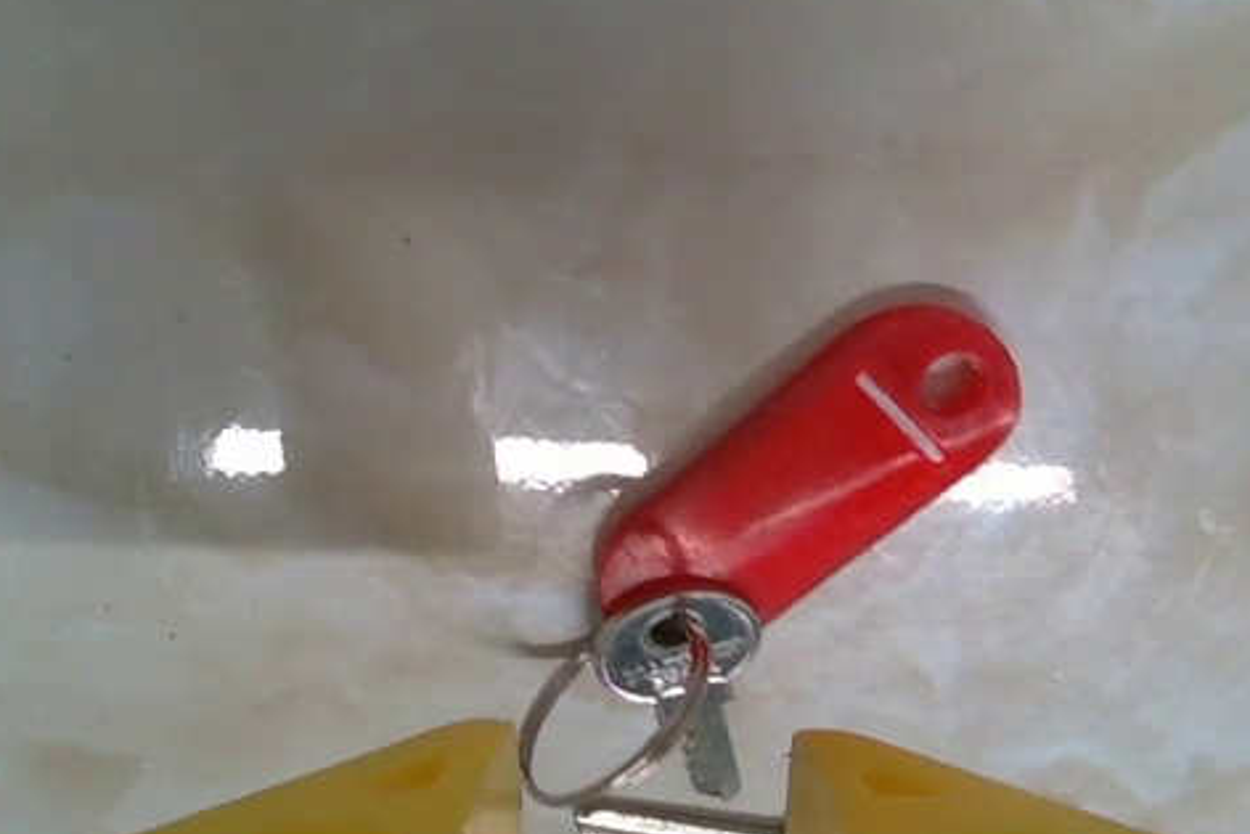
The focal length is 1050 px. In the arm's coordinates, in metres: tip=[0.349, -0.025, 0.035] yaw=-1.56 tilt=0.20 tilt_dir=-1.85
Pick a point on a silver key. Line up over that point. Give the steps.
Silver key: pixel (644, 657)
Where the gripper would land: (623, 638)
Error right in the image ≈ 0.003 m
Error up in the image ≈ -0.003 m
Image right, in the arm's axes = (cos(yaw), sin(yaw)) = (cos(-1.56), sin(-1.56)) = (0.011, -1.000)
Image up, in the arm's axes = (-sin(yaw), cos(yaw)) = (1.000, 0.011)
Move = error right * image right + error up * image up = 0.003 * (0.011, -1.000) + (-0.003) * (1.000, 0.011) = (-0.003, -0.003) m
Target = tip + move = (0.349, -0.025) + (-0.003, -0.003) = (0.346, -0.028) m
Length of the move = sqrt((-0.003)^2 + (-0.003)^2) = 0.004 m
Lined up before the move (within 0.02 m)? 0.004 < 0.02, so yes
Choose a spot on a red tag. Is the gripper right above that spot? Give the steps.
Red tag: pixel (904, 406)
Where the gripper would land: (623, 638)
Error right in the image ≈ 0.028 m
Error up in the image ≈ 0.026 m
Image right, in the arm's axes = (cos(yaw), sin(yaw)) = (cos(-1.56), sin(-1.56)) = (0.011, -1.000)
Image up, in the arm's axes = (-sin(yaw), cos(yaw)) = (1.000, 0.011)
Move = error right * image right + error up * image up = 0.028 * (0.011, -1.000) + 0.026 * (1.000, 0.011) = (0.026, -0.028) m
Target = tip + move = (0.349, -0.025) + (0.026, -0.028) = (0.375, -0.053) m
Length of the move = sqrt(0.026^2 + (-0.028)^2) = 0.038 m
Lined up (within 0.02 m)? 0.038 >= 0.02, so no
